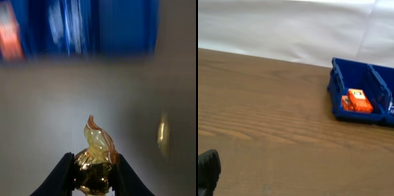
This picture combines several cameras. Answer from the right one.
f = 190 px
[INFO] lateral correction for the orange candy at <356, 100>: right
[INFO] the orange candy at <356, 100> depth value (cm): 38.6
